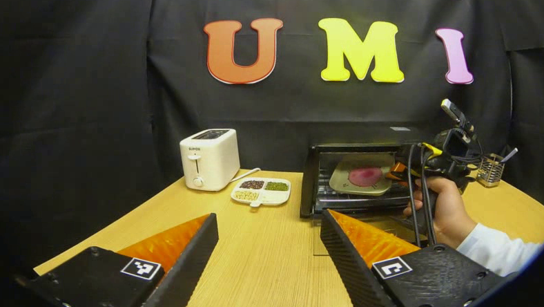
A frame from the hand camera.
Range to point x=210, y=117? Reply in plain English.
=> Point x=210, y=117 sits about 79.1 cm away.
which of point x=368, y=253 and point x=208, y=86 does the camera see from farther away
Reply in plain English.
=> Point x=208, y=86 is further away.
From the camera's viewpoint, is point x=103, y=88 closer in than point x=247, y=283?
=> no
